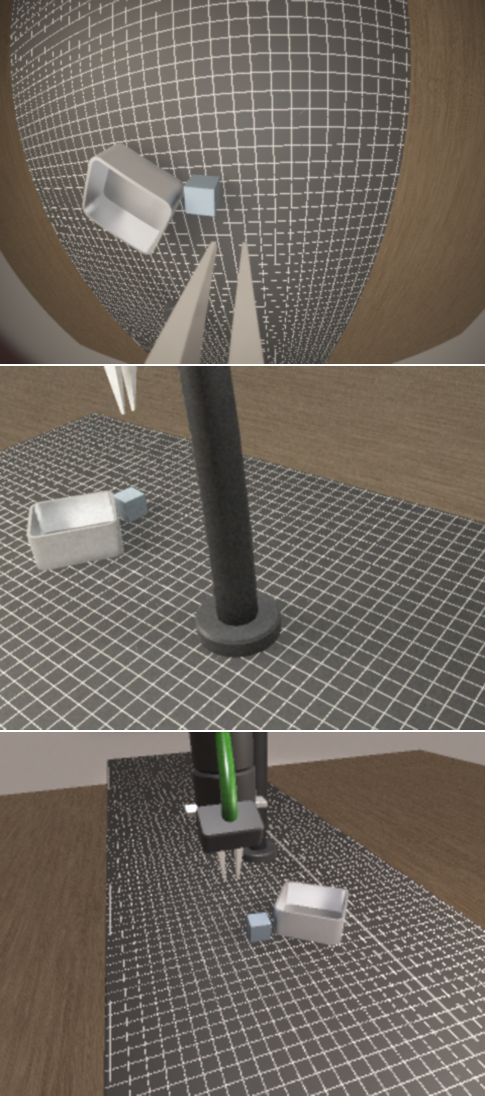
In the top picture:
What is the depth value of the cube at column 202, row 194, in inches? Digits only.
8.9
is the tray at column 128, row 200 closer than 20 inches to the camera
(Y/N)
Y
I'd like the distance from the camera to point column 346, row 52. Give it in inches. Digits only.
7.1
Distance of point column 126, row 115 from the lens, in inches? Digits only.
9.0
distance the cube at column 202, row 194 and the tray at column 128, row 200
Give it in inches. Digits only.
4.9
